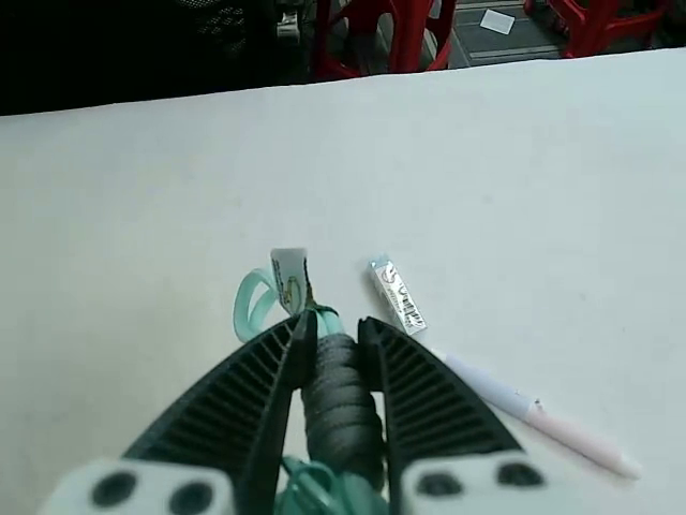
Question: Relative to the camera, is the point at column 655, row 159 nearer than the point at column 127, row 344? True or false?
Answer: False.

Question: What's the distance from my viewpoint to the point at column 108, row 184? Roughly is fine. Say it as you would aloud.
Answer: Twelve inches.

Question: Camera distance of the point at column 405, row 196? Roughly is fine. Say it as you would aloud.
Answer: Thirteen inches.

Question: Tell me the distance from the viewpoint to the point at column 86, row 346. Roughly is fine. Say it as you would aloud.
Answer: Eleven inches.

